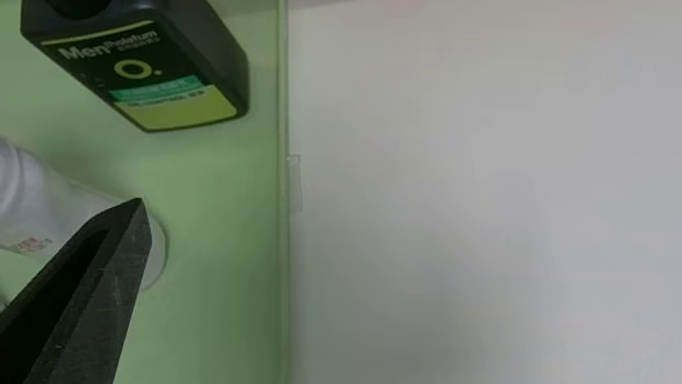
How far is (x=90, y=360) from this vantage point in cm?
9.4

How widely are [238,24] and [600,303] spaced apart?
236 mm

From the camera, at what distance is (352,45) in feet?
1.23

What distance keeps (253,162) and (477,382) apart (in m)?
0.15

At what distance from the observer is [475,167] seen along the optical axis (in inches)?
13.18

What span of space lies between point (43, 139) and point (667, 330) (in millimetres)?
333

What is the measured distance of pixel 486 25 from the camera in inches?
14.18

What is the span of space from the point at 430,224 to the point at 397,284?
0.03m

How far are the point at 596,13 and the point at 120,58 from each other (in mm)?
223

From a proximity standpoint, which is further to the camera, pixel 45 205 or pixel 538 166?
pixel 538 166

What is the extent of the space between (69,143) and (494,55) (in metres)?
0.23

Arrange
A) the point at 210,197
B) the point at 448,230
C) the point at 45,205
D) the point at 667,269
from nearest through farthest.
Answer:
the point at 45,205 → the point at 667,269 → the point at 448,230 → the point at 210,197

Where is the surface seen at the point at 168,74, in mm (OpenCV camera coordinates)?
(-77, -52, 324)

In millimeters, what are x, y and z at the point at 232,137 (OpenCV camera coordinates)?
(-56, -28, 371)

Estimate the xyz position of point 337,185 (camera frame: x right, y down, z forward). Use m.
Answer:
(-0.002, -0.003, 0.350)

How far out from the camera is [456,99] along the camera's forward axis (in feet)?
1.15

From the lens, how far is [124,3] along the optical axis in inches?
11.16

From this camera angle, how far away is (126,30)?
11.45 inches

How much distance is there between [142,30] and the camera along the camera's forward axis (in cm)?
29.2

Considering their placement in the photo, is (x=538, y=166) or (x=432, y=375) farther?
(x=538, y=166)

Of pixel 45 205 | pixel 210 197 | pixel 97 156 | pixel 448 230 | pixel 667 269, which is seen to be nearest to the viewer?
pixel 45 205

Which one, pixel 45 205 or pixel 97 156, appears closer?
pixel 45 205

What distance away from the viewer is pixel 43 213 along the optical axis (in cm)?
26.8
